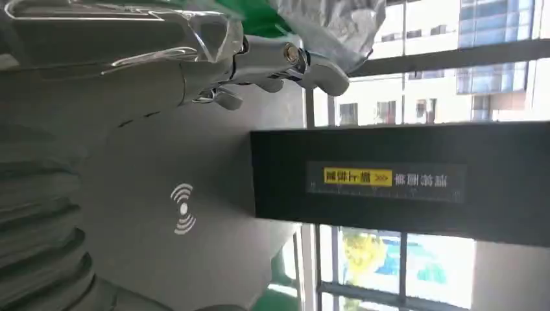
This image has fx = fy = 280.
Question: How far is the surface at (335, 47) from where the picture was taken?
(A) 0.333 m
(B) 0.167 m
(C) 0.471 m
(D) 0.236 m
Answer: A

